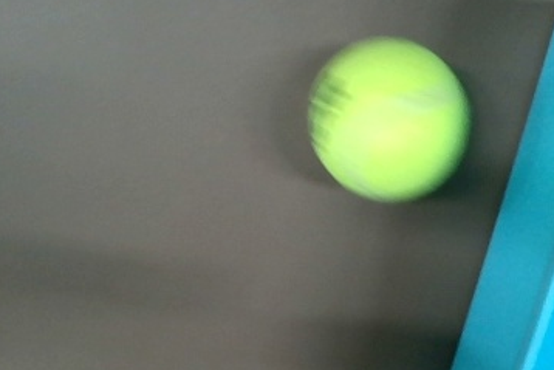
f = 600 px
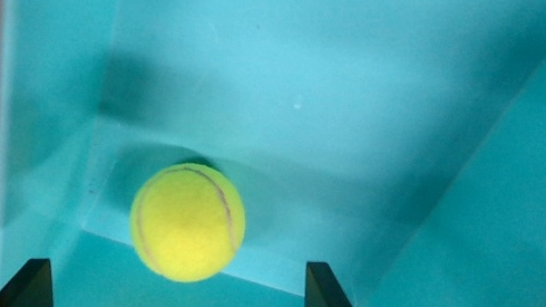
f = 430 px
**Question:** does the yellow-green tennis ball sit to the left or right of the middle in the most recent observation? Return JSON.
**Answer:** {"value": "left"}

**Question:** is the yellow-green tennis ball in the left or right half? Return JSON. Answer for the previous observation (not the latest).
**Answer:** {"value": "right"}

